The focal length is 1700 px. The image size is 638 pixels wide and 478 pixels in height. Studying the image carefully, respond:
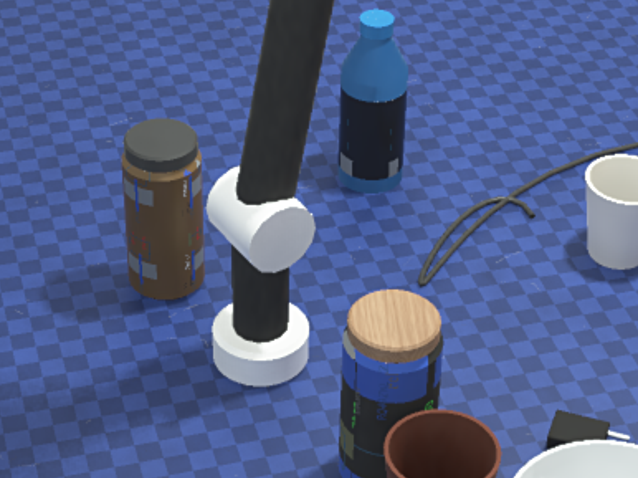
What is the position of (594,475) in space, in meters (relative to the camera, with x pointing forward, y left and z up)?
(1.225, -0.198, -0.170)

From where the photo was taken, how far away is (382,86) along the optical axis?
4.867ft

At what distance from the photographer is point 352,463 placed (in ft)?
4.074

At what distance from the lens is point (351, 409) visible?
1213 mm

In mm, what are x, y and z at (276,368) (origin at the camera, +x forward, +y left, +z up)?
(1336, 33, -101)

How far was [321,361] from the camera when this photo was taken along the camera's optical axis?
1374 millimetres

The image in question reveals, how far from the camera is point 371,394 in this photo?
118.9cm

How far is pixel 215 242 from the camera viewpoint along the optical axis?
4.900 ft

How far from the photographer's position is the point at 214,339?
1351 millimetres

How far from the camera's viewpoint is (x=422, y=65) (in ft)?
5.671

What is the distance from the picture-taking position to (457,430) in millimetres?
1196
